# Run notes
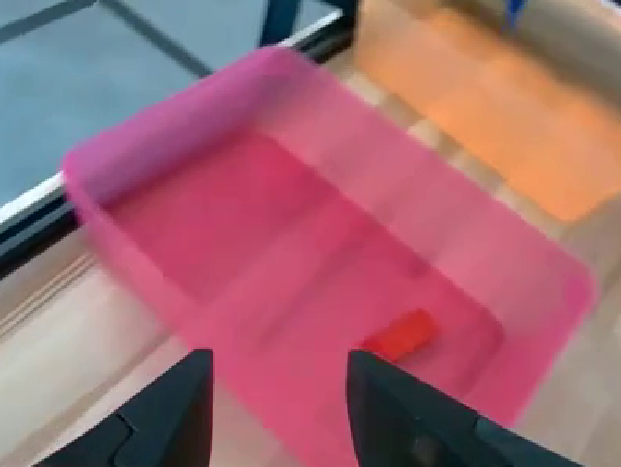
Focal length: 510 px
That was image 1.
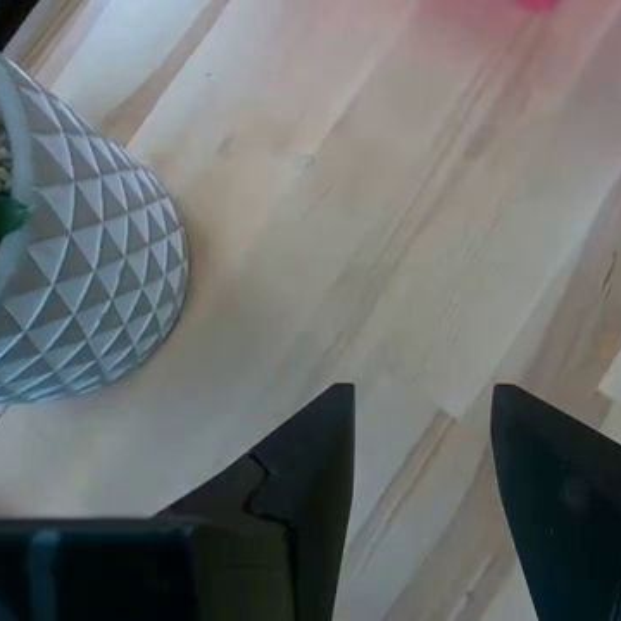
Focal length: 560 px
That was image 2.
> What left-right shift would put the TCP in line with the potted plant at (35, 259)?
left: 4.6 inches
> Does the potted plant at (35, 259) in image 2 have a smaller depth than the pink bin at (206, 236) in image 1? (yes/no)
yes
